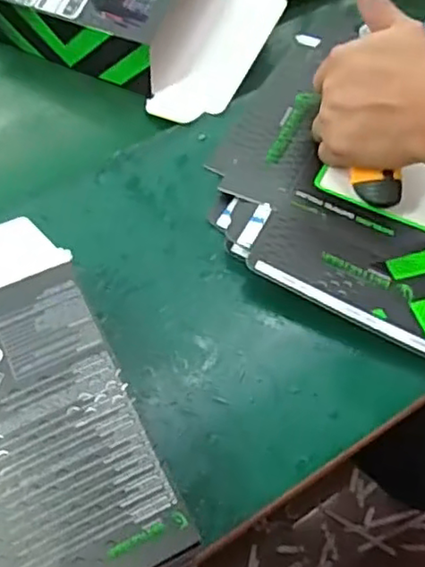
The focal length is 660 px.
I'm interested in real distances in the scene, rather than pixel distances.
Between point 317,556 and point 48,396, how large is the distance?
90.7 cm

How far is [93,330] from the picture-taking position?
384mm

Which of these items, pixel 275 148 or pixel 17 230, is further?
pixel 275 148

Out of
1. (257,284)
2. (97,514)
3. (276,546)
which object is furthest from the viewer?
(276,546)

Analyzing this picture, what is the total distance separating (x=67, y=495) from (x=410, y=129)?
34.3 cm

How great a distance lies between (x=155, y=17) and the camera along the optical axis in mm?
571

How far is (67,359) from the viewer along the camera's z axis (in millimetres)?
373

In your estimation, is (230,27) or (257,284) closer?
(257,284)

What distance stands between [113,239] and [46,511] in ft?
0.769

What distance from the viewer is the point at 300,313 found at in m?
0.478

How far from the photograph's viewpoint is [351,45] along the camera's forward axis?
509mm

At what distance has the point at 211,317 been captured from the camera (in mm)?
479

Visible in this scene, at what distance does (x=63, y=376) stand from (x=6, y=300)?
0.064 meters

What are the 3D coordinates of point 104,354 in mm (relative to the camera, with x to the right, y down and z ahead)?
(-62, 41, 377)

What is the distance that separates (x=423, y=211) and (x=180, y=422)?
10.19 inches

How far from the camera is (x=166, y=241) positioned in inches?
20.25

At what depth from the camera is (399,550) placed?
112.8 centimetres

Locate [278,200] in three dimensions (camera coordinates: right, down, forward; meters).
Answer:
(0.052, -0.066, 0.518)

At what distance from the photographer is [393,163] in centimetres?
49.4

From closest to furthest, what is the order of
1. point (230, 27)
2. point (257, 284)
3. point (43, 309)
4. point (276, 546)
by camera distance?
point (43, 309)
point (257, 284)
point (230, 27)
point (276, 546)

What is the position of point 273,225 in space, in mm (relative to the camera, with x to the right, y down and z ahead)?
(46, -44, 499)

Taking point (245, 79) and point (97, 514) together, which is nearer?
point (97, 514)

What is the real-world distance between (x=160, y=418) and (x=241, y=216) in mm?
167
